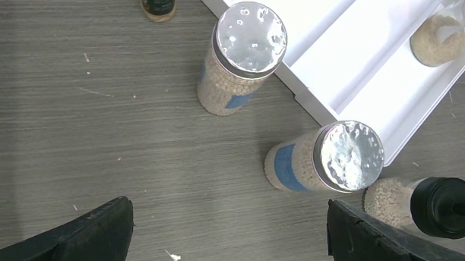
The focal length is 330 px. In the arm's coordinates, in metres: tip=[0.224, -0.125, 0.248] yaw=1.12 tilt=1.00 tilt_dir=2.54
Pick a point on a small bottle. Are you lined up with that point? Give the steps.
Small bottle: pixel (162, 13)
Going straight down, the gripper lands at: (186, 202)
Gap right in the image ≈ -0.033 m
Gap up in the image ≈ 0.210 m
Image right, in the arm's axes = (cos(yaw), sin(yaw)) = (cos(1.12), sin(1.12)) = (0.436, 0.900)
Image up, in the arm's axes = (-sin(yaw), cos(yaw)) = (-0.900, 0.436)
Move = gap right × image right + gap up × image up = -0.033 × (0.436, 0.900) + 0.210 × (-0.900, 0.436) = (-0.203, 0.062) m
Target = tip + move = (0.224, -0.125) + (-0.203, 0.062) = (0.021, -0.063) m
Distance to move = √((-0.203)² + 0.062²) = 0.212 m
Lined up (within 0.02 m)? 0.212 ≥ 0.02, so no
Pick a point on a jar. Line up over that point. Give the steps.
Jar: pixel (247, 49)
Going straight down, the gripper lands at: (186, 202)
Gap right in the image ≈ 0.031 m
Gap up in the image ≈ 0.114 m
Image right, in the arm's axes = (cos(yaw), sin(yaw)) = (cos(1.12), sin(1.12)) = (0.436, 0.900)
Image up, in the arm's axes = (-sin(yaw), cos(yaw)) = (-0.900, 0.436)
Move = gap right × image right + gap up × image up = 0.031 × (0.436, 0.900) + 0.114 × (-0.900, 0.436) = (-0.089, 0.078) m
Target = tip + move = (0.224, -0.125) + (-0.089, 0.078) = (0.135, -0.047) m
Distance to move = √((-0.089)² + 0.078²) = 0.118 m
Lined up before moving (within 0.02 m)? 0.118 ≥ 0.02, so no
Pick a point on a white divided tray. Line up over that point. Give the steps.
White divided tray: pixel (352, 72)
Going straight down, the gripper lands at: (186, 202)
Gap right in the image ≈ 0.210 m
Gap up in the image ≈ 0.168 m
Image right, in the arm's axes = (cos(yaw), sin(yaw)) = (cos(1.12), sin(1.12)) = (0.436, 0.900)
Image up, in the arm's axes = (-sin(yaw), cos(yaw)) = (-0.900, 0.436)
Move = gap right × image right + gap up × image up = 0.210 × (0.436, 0.900) + 0.168 × (-0.900, 0.436) = (-0.060, 0.262) m
Target = tip + move = (0.224, -0.125) + (-0.060, 0.262) = (0.164, 0.137) m
Distance to move = √((-0.060)² + 0.262²) = 0.269 m
Lined up before moving (within 0.02 m)? 0.269 ≥ 0.02, so no
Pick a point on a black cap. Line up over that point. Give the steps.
Black cap: pixel (448, 210)
Going straight down, the gripper lands at: (186, 202)
Gap right in the image ≈ 0.243 m
Gap up in the image ≈ -0.008 m
Image right, in the arm's axes = (cos(yaw), sin(yaw)) = (cos(1.12), sin(1.12)) = (0.436, 0.900)
Image up, in the arm's axes = (-sin(yaw), cos(yaw)) = (-0.900, 0.436)
Move = gap right × image right + gap up × image up = 0.243 × (0.436, 0.900) + (-0.008) × (-0.900, 0.436) = (0.113, 0.215) m
Target = tip + move = (0.224, -0.125) + (0.113, 0.215) = (0.337, 0.090) m
Distance to move = √(0.113² + 0.215²) = 0.243 m
Lined up before moving (within 0.02 m)? 0.243 ≥ 0.02, so no
